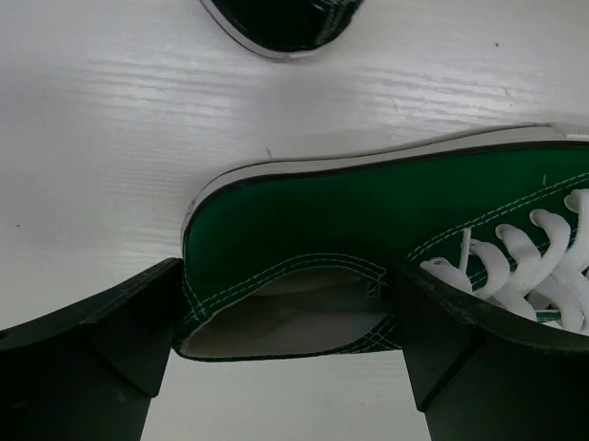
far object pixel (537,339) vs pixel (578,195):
Pixel (578,195)
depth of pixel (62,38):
0.163 m
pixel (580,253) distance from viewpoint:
0.155 m
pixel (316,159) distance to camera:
0.184 m
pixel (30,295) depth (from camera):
0.196 m
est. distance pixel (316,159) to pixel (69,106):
0.116 m
